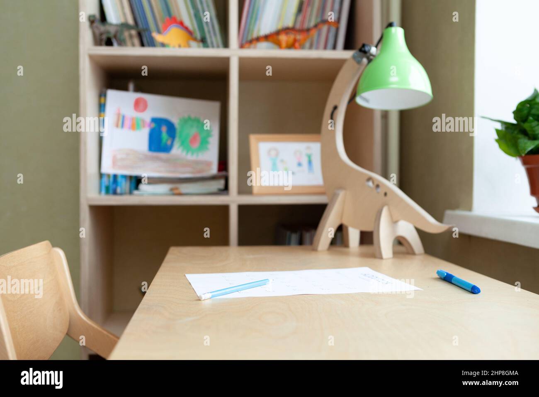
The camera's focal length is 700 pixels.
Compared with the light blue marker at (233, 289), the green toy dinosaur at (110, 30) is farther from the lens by 0.52 m.
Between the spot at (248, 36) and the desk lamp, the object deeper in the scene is the spot at (248, 36).
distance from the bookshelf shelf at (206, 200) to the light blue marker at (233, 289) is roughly 0.53 m
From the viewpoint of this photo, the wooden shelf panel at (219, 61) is 1.67 m away.
